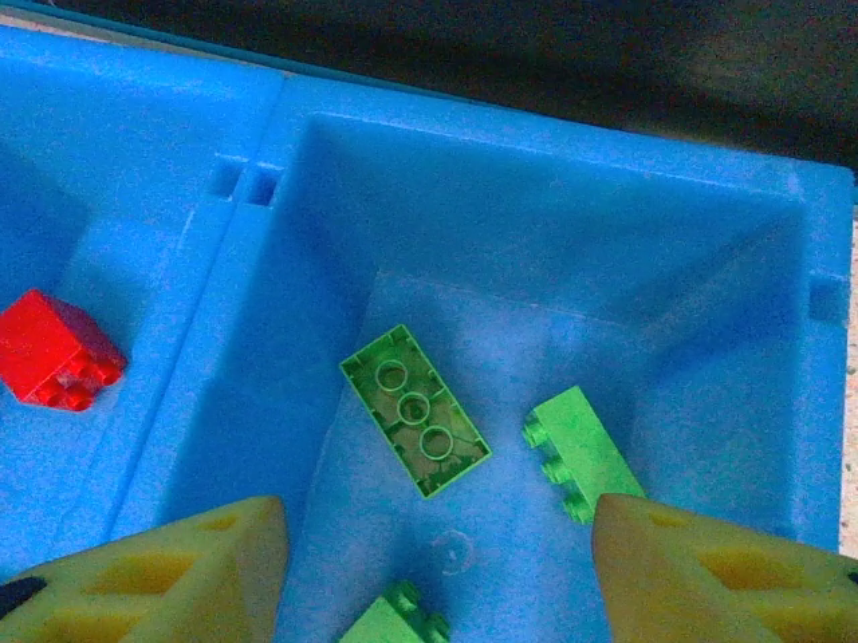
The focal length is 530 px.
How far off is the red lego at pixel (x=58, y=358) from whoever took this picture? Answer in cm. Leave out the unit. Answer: 21.1
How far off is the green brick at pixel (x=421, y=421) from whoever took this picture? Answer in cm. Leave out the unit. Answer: 20.5
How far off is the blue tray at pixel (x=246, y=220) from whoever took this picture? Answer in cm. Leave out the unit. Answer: 13.5
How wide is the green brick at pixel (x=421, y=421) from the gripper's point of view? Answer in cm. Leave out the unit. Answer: 3.1
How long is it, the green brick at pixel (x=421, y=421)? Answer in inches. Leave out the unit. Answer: 2.5
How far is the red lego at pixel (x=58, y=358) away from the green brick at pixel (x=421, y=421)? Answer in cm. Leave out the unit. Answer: 15.0
